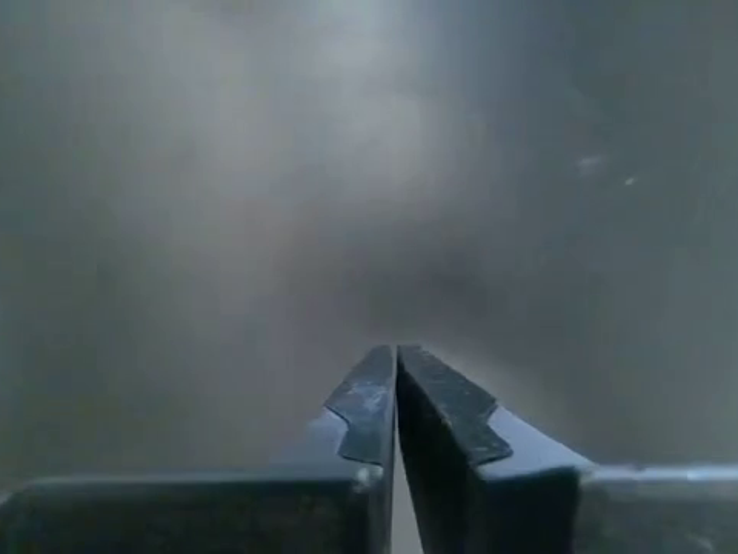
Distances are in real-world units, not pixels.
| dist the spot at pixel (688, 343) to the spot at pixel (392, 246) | 113 mm |
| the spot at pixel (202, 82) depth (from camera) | 192 mm |
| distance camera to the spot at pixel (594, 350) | 188 mm |
